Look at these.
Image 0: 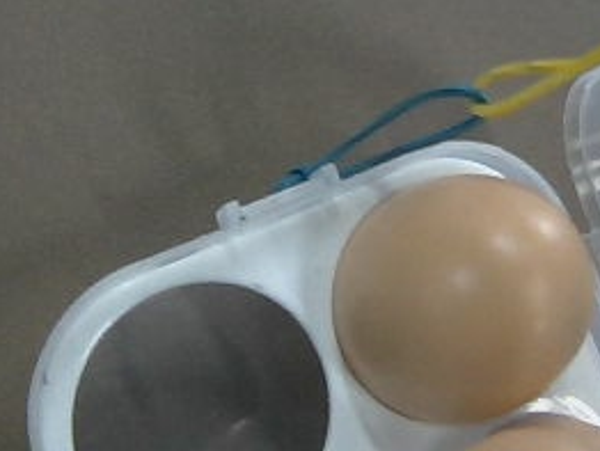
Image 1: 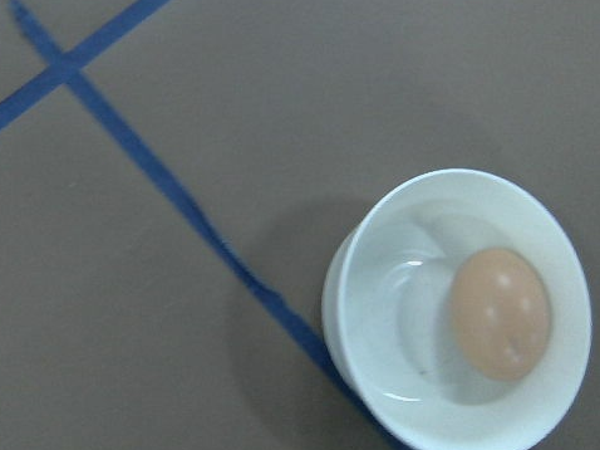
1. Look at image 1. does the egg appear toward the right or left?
right
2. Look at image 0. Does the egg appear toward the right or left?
right
